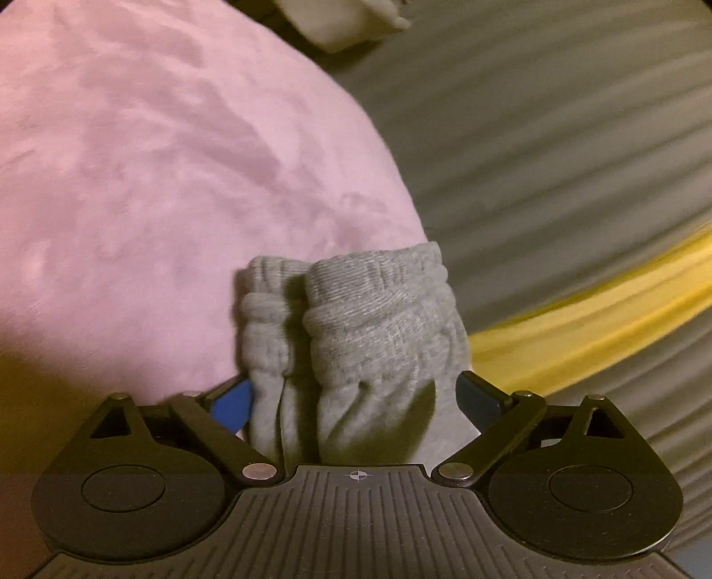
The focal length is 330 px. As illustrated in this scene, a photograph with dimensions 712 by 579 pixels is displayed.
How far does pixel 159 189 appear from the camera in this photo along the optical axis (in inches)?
5.98

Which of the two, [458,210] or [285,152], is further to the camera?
[458,210]

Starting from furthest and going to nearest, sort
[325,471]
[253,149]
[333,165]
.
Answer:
[333,165]
[253,149]
[325,471]

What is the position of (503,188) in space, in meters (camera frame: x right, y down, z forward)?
(0.524, -0.382, 1.070)

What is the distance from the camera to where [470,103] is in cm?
108.7

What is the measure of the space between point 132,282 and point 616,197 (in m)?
1.307

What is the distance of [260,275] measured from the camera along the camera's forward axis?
0.517 ft

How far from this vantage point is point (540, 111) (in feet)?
3.170

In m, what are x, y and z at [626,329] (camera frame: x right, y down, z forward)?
(0.937, 0.119, 0.874)

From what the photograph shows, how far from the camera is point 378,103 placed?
1.256 meters

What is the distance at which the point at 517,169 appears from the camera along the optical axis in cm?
103.8

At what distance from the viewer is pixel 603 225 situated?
0.910 metres

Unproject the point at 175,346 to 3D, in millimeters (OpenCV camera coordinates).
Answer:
(-81, 23, 132)

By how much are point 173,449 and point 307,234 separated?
22.0 centimetres

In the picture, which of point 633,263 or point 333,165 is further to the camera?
point 633,263

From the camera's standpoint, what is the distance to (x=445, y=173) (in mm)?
1162

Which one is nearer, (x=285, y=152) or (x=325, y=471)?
(x=325, y=471)

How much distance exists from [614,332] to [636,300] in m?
0.142

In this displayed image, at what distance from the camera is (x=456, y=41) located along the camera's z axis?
1072mm

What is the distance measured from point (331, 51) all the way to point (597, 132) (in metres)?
1.116

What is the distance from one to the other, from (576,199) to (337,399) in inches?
46.77

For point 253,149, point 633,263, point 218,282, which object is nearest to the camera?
point 218,282

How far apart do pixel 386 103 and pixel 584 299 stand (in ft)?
3.589
